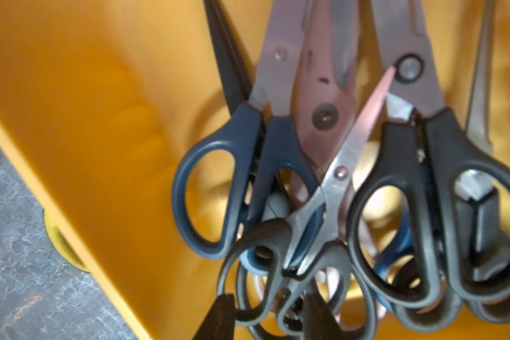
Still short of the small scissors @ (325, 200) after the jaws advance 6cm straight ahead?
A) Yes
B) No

B

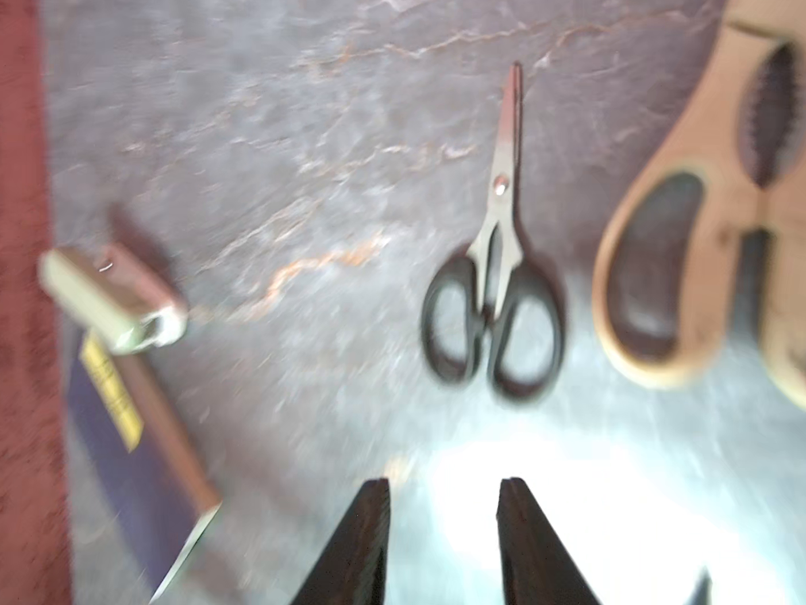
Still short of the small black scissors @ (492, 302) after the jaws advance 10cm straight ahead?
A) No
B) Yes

A

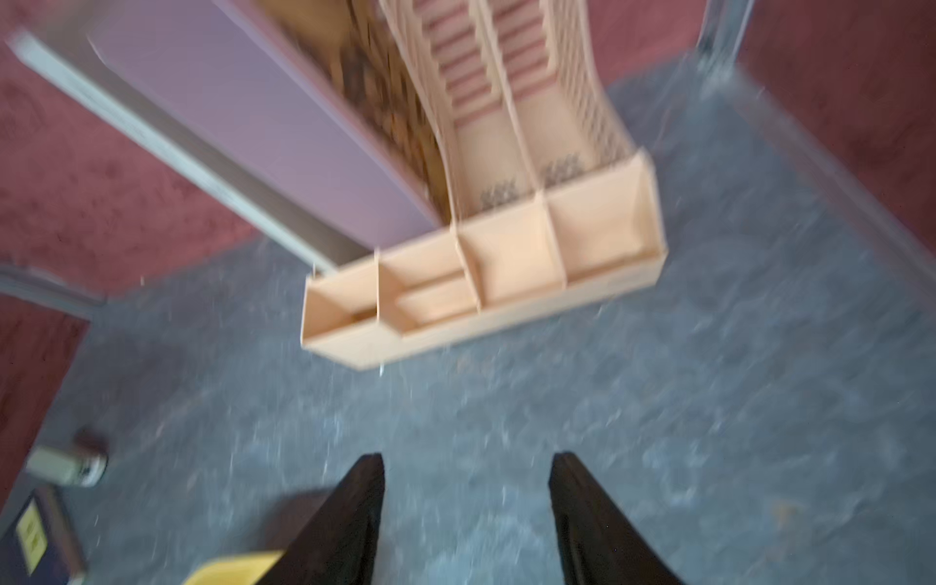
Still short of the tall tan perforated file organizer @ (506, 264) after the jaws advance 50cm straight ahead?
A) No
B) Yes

A

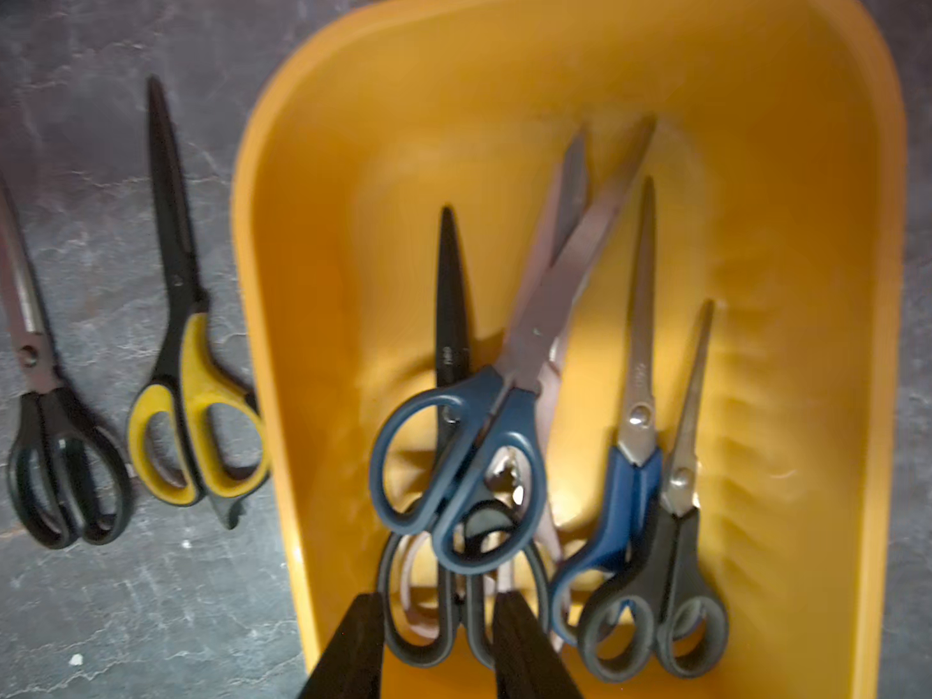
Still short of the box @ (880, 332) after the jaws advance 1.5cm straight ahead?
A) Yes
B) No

A

